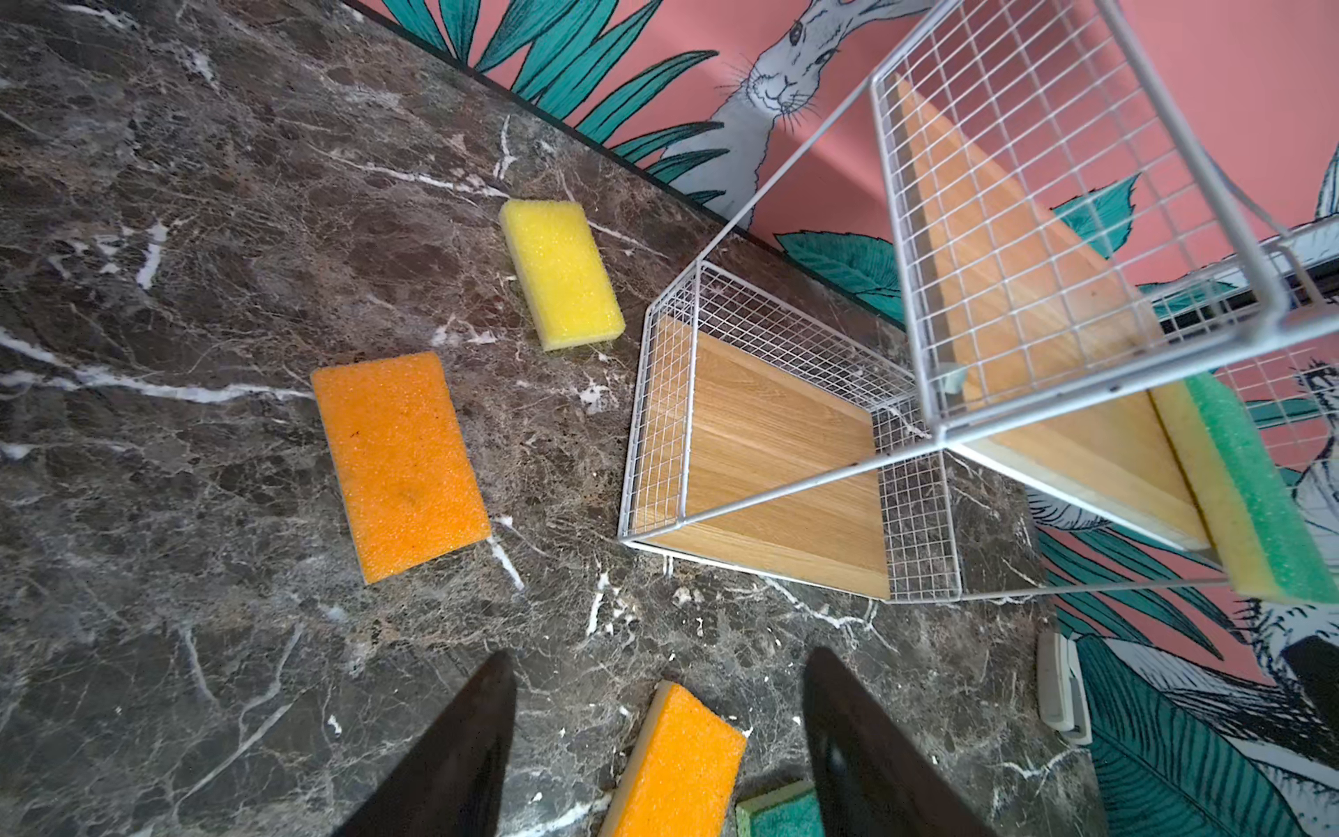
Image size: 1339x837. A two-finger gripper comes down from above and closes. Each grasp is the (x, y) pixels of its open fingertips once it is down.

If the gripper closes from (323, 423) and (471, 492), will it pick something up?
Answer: No

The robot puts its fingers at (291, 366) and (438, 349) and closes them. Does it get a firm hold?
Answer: No

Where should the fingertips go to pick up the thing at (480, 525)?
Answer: [[314, 487], [475, 442]]

